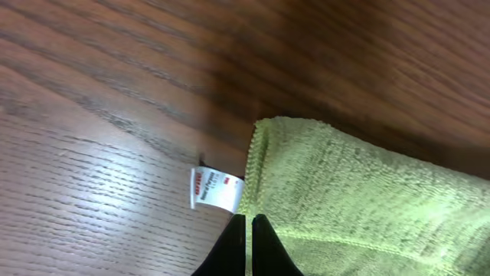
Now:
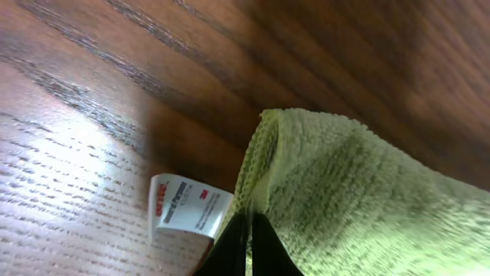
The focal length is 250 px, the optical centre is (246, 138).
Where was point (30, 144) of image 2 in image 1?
[108, 158]
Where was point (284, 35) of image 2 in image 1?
[253, 67]
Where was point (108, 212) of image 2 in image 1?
[155, 197]
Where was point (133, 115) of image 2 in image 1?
[164, 133]
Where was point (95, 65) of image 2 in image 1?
[138, 106]
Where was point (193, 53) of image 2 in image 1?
[195, 89]
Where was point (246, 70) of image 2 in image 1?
[230, 94]
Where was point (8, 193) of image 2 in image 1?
[98, 189]
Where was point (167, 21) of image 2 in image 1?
[176, 73]
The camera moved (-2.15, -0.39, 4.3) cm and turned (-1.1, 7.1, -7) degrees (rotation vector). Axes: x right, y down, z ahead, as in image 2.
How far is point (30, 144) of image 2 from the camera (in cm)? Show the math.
Same point in image 1: (108, 158)
Lens distortion: small
Without the rotation = (108, 158) rotated by (1.1, -7.1, 7) degrees = (63, 134)
Disparity in x = 63 - 30 = 33 px
Pixels from centre = 63 - 246 = -183 px
Depth = (focal length * move right - pixels from centre * move ahead) / disparity = (250 * (-2.15) - (-183) * 4.3) / 33 = (-537.5 - (-786.9)) / 33 = 249.4 / 33 = 7.6 cm
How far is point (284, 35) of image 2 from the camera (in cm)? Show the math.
Same point in image 1: (253, 67)
Lens distortion: small
Without the rotation = (253, 67) rotated by (1.1, -7.1, 7) degrees = (231, 61)
Disparity in x = 231 - 284 = -53 px
Pixels from centre = 231 - 246 = -15 px
Depth = (focal length * move right - pixels from centre * move ahead) / disparity = (250 * (-2.15) - (-15) * 4.3) / (-53) = (-537.5 - (-64.5)) / (-53) = -473 / (-53) = 8.9 cm
